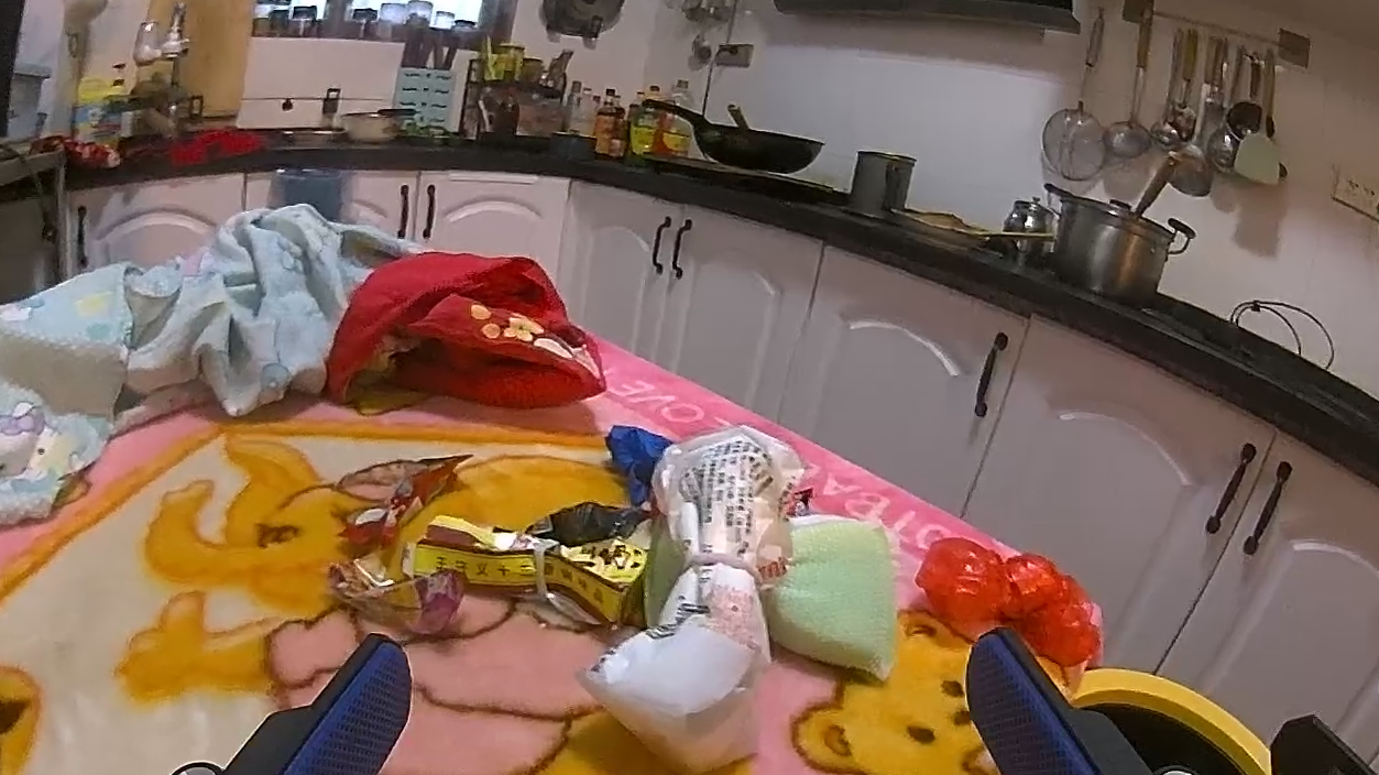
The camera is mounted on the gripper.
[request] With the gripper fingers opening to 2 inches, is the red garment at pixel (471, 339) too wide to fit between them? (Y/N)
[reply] Y.
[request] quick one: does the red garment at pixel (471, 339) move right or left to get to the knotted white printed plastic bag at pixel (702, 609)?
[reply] Right.
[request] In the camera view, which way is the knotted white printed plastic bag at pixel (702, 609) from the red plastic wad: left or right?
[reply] Left.
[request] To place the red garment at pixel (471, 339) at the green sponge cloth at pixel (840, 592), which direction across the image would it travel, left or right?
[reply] Right.
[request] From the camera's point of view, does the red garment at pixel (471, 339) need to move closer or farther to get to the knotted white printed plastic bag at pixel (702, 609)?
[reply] Closer.
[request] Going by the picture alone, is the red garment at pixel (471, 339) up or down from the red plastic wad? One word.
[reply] Up.
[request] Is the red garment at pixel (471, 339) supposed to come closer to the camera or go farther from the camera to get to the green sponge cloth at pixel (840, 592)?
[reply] Closer.
